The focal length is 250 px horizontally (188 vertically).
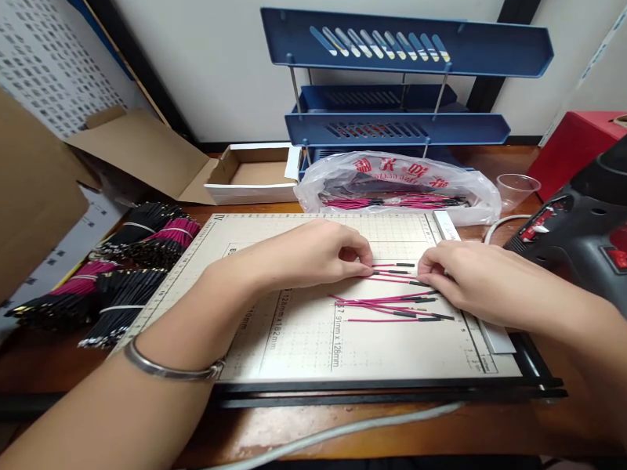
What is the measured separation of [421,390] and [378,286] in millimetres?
113

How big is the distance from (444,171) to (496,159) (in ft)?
1.109

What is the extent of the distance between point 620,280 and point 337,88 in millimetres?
614

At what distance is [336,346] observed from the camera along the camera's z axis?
208 millimetres

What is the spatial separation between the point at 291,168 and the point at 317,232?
302mm

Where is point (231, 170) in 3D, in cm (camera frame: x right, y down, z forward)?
(-16.3, -17.6, 55.4)

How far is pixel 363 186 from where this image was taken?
0.450m

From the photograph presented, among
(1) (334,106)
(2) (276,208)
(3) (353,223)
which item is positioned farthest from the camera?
(1) (334,106)

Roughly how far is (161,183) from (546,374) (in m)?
0.582

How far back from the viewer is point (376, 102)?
1.716 feet

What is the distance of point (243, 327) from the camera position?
0.236 metres

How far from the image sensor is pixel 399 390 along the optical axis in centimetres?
18.7

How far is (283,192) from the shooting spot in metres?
0.433

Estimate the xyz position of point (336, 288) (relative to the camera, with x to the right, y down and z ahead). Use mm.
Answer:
(24, 71, 252)

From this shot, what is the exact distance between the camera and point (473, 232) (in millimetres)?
353

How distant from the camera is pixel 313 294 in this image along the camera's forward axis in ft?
0.821

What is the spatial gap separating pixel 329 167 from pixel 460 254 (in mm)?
255

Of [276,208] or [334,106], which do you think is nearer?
[276,208]

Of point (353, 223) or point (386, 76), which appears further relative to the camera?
point (386, 76)

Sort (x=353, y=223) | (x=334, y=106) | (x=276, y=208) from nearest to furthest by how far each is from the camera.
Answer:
(x=353, y=223) → (x=276, y=208) → (x=334, y=106)

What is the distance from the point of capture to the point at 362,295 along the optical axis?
0.791 ft

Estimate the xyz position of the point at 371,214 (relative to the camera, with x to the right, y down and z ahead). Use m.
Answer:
(0.082, -0.037, 0.339)
